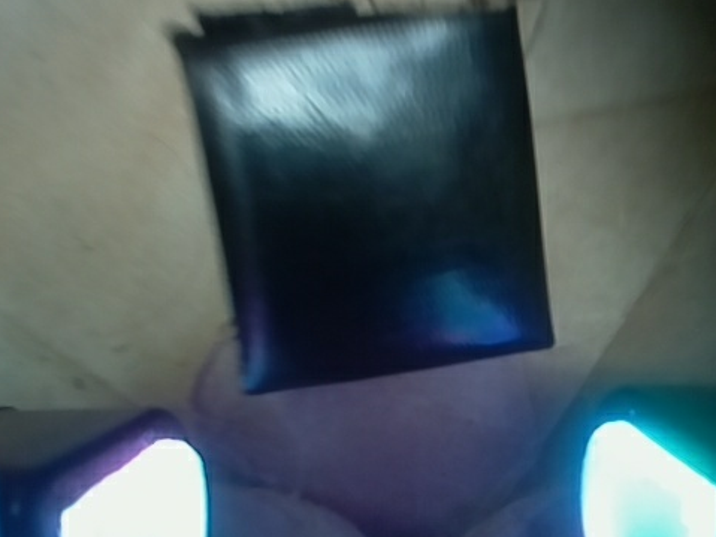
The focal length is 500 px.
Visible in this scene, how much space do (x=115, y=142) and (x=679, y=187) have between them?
10.1 centimetres

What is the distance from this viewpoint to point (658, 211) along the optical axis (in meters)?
0.09

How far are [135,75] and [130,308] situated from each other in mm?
42

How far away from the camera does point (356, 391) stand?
8.9 cm

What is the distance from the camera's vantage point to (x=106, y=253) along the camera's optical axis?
8.9cm

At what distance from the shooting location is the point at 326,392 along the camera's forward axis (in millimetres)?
89

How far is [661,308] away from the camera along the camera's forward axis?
0.09 meters

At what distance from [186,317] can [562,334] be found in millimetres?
68

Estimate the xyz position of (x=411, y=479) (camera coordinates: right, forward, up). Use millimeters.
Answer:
(10, 90, -39)

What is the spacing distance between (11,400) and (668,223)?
12.8 centimetres

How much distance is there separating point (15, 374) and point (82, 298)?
0.069 ft

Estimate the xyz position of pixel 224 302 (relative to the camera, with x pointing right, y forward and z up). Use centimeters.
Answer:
(-2.4, 8.9, -0.6)

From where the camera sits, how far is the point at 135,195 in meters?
0.09

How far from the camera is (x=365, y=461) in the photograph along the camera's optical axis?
9.0 centimetres

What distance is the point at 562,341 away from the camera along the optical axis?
8.6 centimetres

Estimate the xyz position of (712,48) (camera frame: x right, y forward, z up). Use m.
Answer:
(0.063, 0.082, 0.039)

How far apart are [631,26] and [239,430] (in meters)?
0.10

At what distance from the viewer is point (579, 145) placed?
8.5 centimetres
